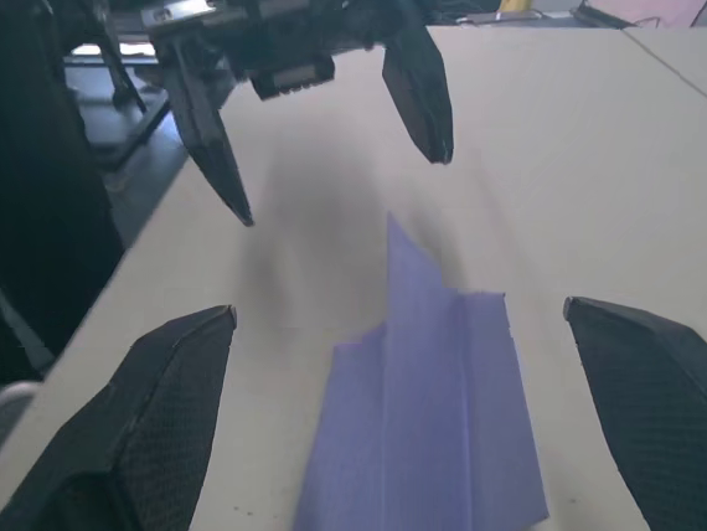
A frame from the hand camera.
In this picture, how far from the camera is the spot at (424, 114) (centimetres)? Tell me briefly. Answer: The spot at (424, 114) is at a depth of 18.4 centimetres.
How far away from the viewer does the spot at (369, 34) sit (centimetres)? Answer in a sentence. Answer: From the viewpoint of this photo, the spot at (369, 34) is 18.8 centimetres away.
Could you work out the distance between the spot at (424, 114) and the spot at (406, 366) (centimetres)? Answer in a sentence. Answer: The direct distance between the spot at (424, 114) and the spot at (406, 366) works out to 9.4 centimetres.
Is it the case that the spot at (117, 460) is closer to the camera than the spot at (489, 331)? Answer: yes
Looking at this photo, what's the depth of the spot at (406, 366) (centimetres)? Tell me briefly. Answer: The depth at the spot at (406, 366) is 17.5 centimetres.
How far from the spot at (211, 403) is the spot at (622, 388) (centimetres)? Answer in a sentence. Answer: The direct distance between the spot at (622, 388) and the spot at (211, 403) works out to 7.2 centimetres.
So how far away from us is the spot at (211, 403) in this picture (centimetres)? Tell me briefly. Answer: The depth at the spot at (211, 403) is 8.9 centimetres.
